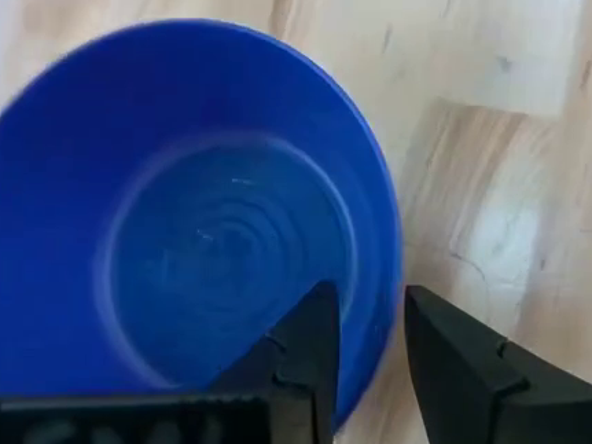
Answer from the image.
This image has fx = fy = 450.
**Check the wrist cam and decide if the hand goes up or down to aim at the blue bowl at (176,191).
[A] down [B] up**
[B]

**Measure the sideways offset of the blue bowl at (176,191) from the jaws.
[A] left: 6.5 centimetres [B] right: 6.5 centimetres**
[A]

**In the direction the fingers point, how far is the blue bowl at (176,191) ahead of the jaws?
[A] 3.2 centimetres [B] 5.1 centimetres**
[B]

